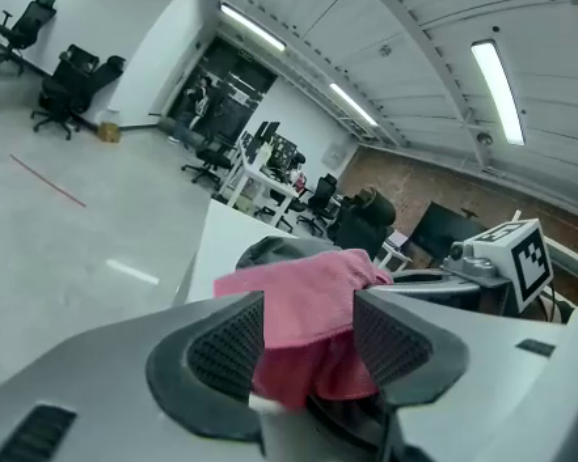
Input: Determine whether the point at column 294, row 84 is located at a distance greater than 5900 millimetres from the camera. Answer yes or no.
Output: No
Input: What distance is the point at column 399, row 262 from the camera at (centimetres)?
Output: 319
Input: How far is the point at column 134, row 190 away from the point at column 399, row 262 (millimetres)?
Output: 3902
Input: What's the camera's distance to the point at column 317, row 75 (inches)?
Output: 138
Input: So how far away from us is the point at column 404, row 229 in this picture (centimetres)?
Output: 345
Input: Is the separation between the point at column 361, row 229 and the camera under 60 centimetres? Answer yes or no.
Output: No
